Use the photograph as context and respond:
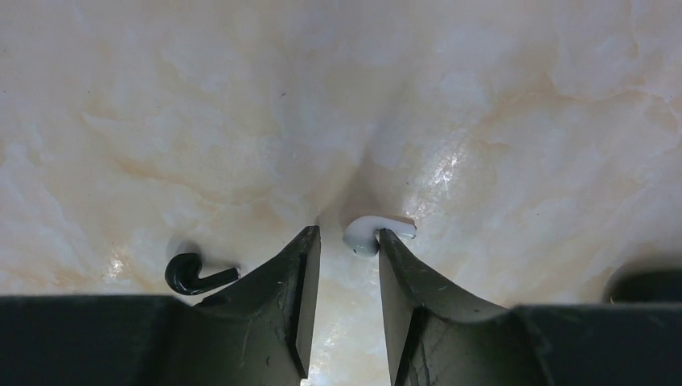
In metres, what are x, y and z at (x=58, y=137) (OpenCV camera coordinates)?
(-0.115, -0.022, 0.137)

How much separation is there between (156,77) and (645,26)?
17.6 centimetres

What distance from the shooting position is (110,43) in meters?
0.123

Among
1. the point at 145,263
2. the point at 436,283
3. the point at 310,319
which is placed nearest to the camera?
the point at 436,283

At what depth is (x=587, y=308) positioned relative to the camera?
1.33 inches

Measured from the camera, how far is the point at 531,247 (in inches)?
6.23

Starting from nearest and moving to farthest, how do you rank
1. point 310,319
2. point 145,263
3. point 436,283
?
point 436,283
point 310,319
point 145,263

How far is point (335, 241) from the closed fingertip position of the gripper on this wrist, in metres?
0.009

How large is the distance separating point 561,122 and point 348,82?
0.085m

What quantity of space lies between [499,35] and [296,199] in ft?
0.325

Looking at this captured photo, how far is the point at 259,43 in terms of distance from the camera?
0.123 meters

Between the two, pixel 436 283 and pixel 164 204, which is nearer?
pixel 436 283

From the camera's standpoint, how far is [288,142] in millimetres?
138

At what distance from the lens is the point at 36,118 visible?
134 mm

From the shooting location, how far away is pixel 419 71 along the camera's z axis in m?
0.127

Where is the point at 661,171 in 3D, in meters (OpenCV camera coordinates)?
(0.131, -0.009, 0.143)

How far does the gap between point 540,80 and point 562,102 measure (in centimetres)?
1.3

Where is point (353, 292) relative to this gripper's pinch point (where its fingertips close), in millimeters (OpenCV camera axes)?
(3, 29, 20)

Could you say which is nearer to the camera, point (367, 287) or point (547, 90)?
point (547, 90)

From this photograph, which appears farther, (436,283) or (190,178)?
(190,178)

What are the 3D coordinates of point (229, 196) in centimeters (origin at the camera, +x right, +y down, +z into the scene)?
(-5.0, 0.2, 14.7)

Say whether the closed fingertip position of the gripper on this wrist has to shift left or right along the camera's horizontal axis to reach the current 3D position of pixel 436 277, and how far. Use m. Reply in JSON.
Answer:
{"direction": "right", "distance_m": 0.024}

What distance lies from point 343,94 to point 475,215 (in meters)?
0.077

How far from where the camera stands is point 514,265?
16.3 cm

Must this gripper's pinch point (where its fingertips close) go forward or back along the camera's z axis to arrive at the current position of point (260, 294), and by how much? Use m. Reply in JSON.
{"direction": "back", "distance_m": 0.070}

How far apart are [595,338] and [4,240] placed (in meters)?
0.218

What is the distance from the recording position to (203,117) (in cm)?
13.4
